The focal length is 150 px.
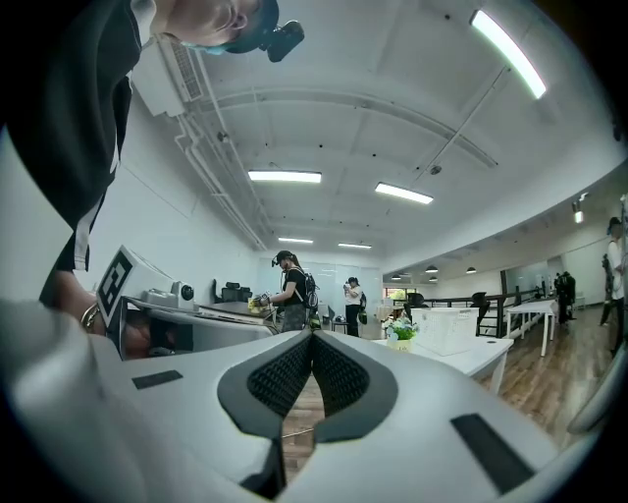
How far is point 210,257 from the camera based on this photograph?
311.4 centimetres

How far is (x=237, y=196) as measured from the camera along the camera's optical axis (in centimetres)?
368.1

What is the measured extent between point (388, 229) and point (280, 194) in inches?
162.98

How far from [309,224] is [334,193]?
188.4cm

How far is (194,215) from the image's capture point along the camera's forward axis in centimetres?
250.5

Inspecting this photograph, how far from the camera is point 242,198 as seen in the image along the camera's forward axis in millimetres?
3858

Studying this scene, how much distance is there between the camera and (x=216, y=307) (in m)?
1.53

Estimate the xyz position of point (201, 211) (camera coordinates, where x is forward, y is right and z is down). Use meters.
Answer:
(2.701, -2.467, -0.929)

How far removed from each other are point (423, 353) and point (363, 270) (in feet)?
18.52

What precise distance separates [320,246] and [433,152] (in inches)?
193.56

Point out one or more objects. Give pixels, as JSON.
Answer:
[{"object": "flowers", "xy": [399, 331]}]

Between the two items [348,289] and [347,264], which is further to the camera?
[347,264]

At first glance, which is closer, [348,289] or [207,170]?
[207,170]

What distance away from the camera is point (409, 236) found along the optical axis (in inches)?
180.95

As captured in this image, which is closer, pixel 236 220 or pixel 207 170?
pixel 207 170

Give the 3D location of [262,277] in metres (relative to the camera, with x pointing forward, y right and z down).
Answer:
(5.723, -2.099, 0.940)

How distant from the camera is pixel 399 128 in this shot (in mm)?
1785

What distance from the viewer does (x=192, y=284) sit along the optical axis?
2495 millimetres
